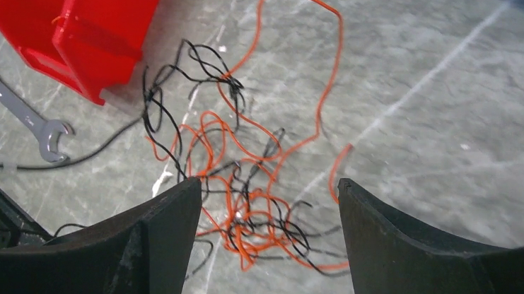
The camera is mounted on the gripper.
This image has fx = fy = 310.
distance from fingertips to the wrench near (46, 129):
32.3 cm
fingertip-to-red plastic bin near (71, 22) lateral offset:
Left by 15.4 cm
